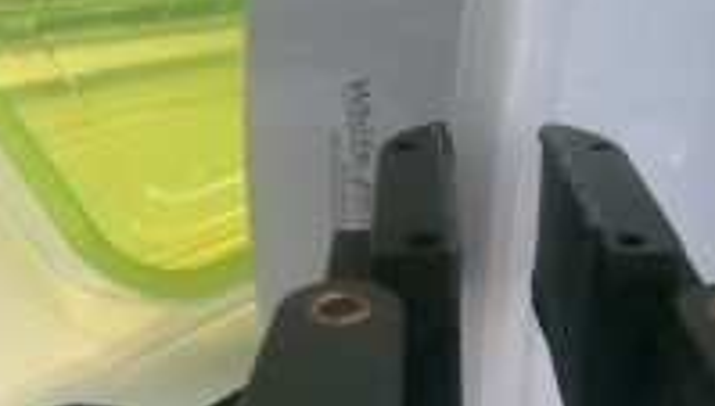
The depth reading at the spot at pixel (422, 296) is 0.08 m.
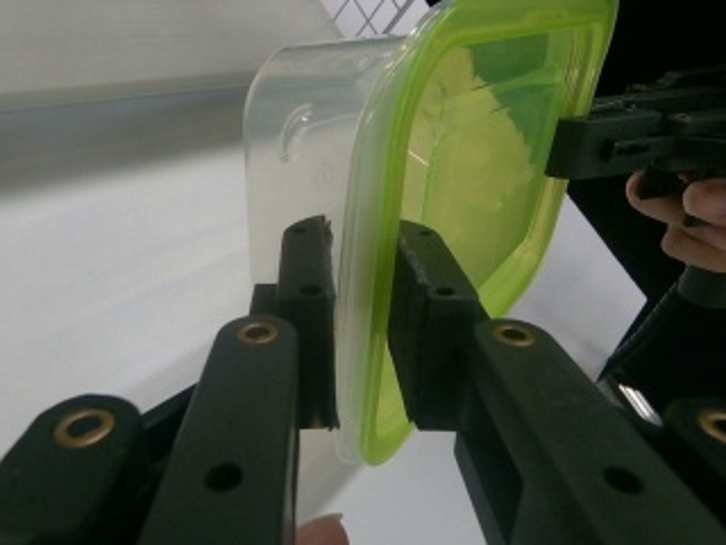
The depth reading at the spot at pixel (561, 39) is 0.18 m.
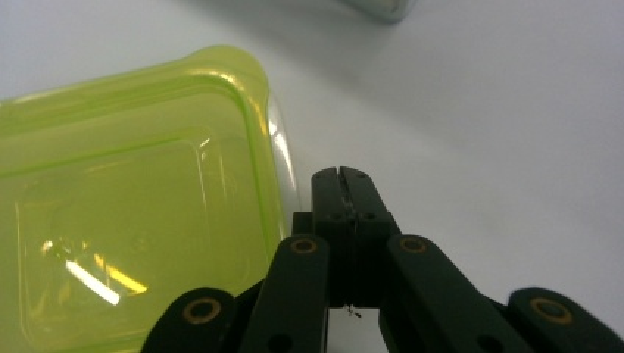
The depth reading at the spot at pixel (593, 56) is 0.14 m.
